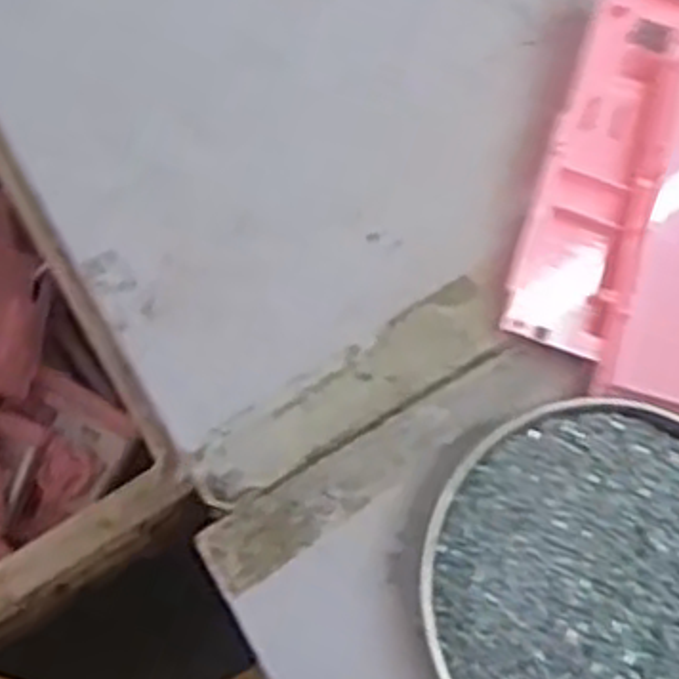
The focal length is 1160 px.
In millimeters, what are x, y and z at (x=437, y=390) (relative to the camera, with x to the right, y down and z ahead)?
(39, 19, 470)

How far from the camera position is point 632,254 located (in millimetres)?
461

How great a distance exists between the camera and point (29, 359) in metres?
1.020

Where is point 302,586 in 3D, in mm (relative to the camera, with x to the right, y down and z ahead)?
(-14, 90, 453)

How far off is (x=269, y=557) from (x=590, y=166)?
0.647 feet

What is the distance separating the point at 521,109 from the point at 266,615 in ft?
0.749

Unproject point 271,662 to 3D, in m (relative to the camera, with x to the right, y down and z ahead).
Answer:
(-0.025, 0.115, 0.449)

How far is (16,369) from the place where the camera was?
1012 mm

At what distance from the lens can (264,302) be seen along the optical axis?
466 mm

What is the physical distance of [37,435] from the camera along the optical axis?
1.010 m

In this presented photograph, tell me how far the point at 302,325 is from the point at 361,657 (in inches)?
4.85

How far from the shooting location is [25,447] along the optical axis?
3.302 ft

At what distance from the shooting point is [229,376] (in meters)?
0.458

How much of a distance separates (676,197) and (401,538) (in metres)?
0.170

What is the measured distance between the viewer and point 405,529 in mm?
461

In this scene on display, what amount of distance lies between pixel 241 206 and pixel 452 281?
0.092 metres

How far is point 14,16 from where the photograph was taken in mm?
478

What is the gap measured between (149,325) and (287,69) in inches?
4.97
